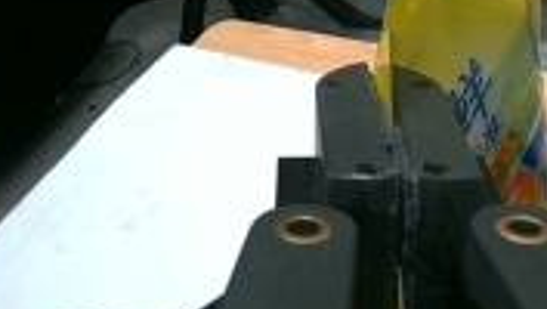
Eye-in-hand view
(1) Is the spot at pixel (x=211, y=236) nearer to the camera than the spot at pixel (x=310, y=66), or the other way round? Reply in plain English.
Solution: In this photo, of the spot at pixel (x=310, y=66) and the spot at pixel (x=211, y=236), the one closer to the camera is the spot at pixel (x=211, y=236).
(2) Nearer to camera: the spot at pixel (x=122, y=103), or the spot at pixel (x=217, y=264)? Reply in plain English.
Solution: Looking at the spot at pixel (x=122, y=103) and the spot at pixel (x=217, y=264), what sits nearer the lens is the spot at pixel (x=217, y=264).
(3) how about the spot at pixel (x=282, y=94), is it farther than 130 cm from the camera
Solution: Nope.
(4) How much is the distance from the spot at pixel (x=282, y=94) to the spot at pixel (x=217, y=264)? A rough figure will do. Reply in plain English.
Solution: The segment joining the spot at pixel (x=282, y=94) and the spot at pixel (x=217, y=264) has a length of 16 cm.
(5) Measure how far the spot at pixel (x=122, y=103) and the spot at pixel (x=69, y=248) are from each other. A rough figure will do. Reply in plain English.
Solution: Going straight from the spot at pixel (x=122, y=103) to the spot at pixel (x=69, y=248) covers 15 cm.
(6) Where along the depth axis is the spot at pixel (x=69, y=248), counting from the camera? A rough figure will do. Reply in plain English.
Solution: Measured from the camera, the spot at pixel (x=69, y=248) is 51 cm away.
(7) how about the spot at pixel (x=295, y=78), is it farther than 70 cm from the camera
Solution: Nope.
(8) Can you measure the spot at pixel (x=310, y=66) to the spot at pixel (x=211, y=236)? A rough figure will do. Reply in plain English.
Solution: Between the spot at pixel (x=310, y=66) and the spot at pixel (x=211, y=236), the distance is 18 cm.
